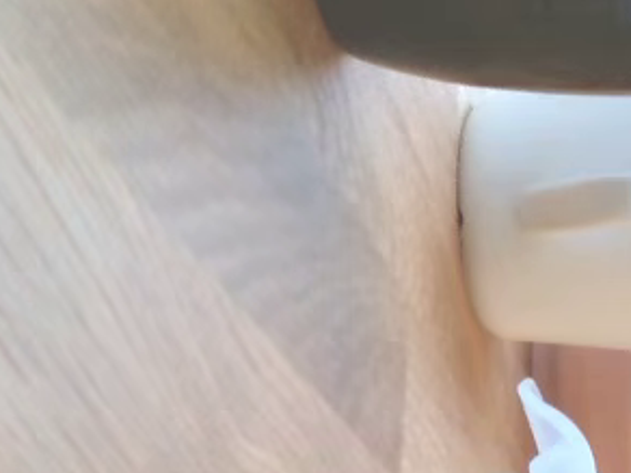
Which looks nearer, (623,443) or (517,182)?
(517,182)

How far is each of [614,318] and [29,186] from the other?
0.980 ft

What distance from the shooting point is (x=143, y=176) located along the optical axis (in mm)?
198

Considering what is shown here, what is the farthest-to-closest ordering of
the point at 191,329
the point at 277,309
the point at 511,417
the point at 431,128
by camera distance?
1. the point at 511,417
2. the point at 431,128
3. the point at 277,309
4. the point at 191,329

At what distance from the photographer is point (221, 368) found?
22.4cm

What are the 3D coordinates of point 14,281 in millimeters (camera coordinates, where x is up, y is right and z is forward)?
(-6, -37, 161)

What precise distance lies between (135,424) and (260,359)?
0.182ft

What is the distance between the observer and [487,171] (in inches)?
16.99

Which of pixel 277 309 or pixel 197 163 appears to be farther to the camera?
pixel 277 309

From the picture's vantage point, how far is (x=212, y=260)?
223 millimetres

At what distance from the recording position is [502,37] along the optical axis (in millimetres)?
272

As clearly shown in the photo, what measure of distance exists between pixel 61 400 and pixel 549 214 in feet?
0.854

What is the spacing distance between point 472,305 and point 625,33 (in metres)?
0.199

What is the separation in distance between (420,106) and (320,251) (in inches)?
4.64

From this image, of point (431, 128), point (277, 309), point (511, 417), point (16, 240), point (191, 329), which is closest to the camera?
point (16, 240)

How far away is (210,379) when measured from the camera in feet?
0.720

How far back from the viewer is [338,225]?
0.298 meters

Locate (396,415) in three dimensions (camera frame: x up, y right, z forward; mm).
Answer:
(-47, 21, 340)

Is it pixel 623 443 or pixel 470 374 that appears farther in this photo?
pixel 623 443

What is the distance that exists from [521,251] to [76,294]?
0.267 meters

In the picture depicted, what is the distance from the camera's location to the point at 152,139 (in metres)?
0.202

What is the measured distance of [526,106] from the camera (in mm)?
437

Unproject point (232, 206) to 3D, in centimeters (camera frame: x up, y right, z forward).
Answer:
(0.5, -1.5, 23.4)
